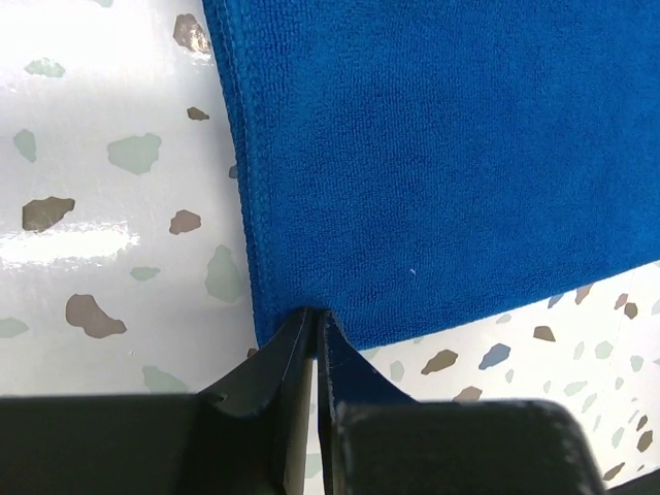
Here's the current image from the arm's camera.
Q: Could you tell me how far to the left or right the blue cloth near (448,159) is from the fingers? Reply in plain English.
A: The horizontal offset in the image from the tool tip to the blue cloth is 49 millimetres right.
Q: how far is the blue cloth in front of gripper along the direction its pointing
Reply in plain English.
A: The gripper's remaining advance to be level with the blue cloth is 40 millimetres.
